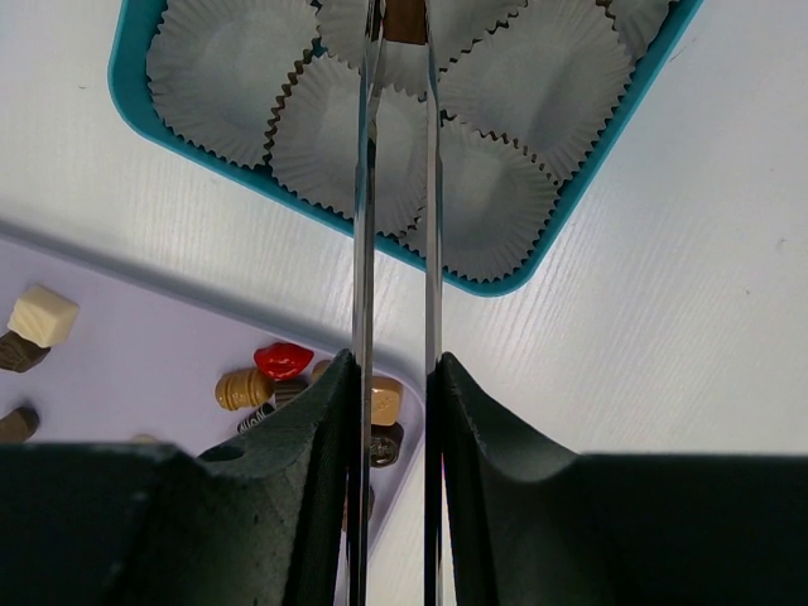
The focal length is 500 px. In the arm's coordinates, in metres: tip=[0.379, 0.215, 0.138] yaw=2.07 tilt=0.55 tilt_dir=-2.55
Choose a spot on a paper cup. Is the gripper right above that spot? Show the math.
Paper cup: pixel (222, 56)
Where the gripper would land: (413, 263)
Offset right in the picture ~ -0.089 m
Offset up in the picture ~ 0.098 m
Picture right, in the arm's axes = (cos(yaw), sin(yaw)) = (cos(2.07), sin(2.07)) = (-0.479, 0.878)
Picture up, in the arm's axes = (-sin(yaw), cos(yaw)) = (-0.878, -0.479)
Move = offset right * picture right + offset up * picture up = -0.089 * (-0.479, 0.878) + 0.098 * (-0.878, -0.479) = (-0.043, -0.125) m
Target = tip + move = (0.379, 0.215) + (-0.043, -0.125) = (0.336, 0.090) m
Length of the move = sqrt((-0.043)**2 + (-0.125)**2) = 0.132 m
Lined up (within 0.02 m)? 0.132 >= 0.02, so no
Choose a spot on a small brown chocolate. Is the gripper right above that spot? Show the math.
Small brown chocolate: pixel (20, 354)
Where the gripper would land: (413, 263)
Offset right in the picture ~ -0.219 m
Offset up in the picture ~ -0.054 m
Picture right, in the arm's axes = (cos(yaw), sin(yaw)) = (cos(2.07), sin(2.07)) = (-0.479, 0.878)
Picture up, in the arm's axes = (-sin(yaw), cos(yaw)) = (-0.878, -0.479)
Move = offset right * picture right + offset up * picture up = -0.219 * (-0.479, 0.878) + (-0.054) * (-0.878, -0.479) = (0.152, -0.166) m
Target = tip + move = (0.379, 0.215) + (0.152, -0.166) = (0.531, 0.049) m
Length of the move = sqrt(0.152**2 + (-0.166)**2) = 0.225 m
Lined up (within 0.02 m)? 0.225 >= 0.02, so no
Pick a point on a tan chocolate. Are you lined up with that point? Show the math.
Tan chocolate: pixel (248, 388)
Where the gripper would land: (413, 263)
Offset right in the picture ~ -0.092 m
Offset up in the picture ~ -0.072 m
Picture right, in the arm's axes = (cos(yaw), sin(yaw)) = (cos(2.07), sin(2.07)) = (-0.479, 0.878)
Picture up, in the arm's axes = (-sin(yaw), cos(yaw)) = (-0.878, -0.479)
Move = offset right * picture right + offset up * picture up = -0.092 * (-0.479, 0.878) + (-0.072) * (-0.878, -0.479) = (0.107, -0.046) m
Target = tip + move = (0.379, 0.215) + (0.107, -0.046) = (0.486, 0.169) m
Length of the move = sqrt(0.107**2 + (-0.046)**2) = 0.116 m
Lined up (within 0.02 m)? 0.116 >= 0.02, so no
